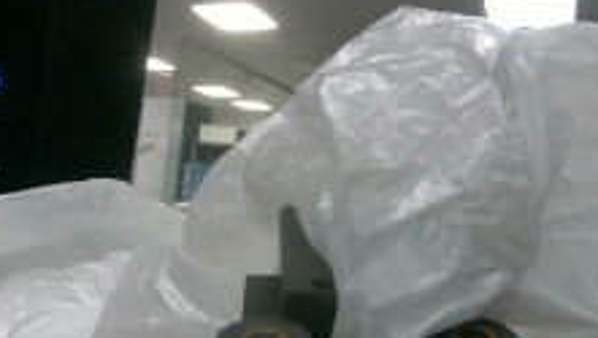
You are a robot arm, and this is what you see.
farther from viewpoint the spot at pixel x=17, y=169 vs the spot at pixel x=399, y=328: the spot at pixel x=17, y=169
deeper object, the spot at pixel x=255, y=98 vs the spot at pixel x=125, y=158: the spot at pixel x=255, y=98
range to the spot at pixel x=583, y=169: 0.09m
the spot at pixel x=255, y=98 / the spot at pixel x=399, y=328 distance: 5.52m
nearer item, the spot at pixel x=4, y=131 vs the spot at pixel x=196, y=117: the spot at pixel x=4, y=131
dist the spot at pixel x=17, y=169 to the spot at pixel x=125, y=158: 0.28m
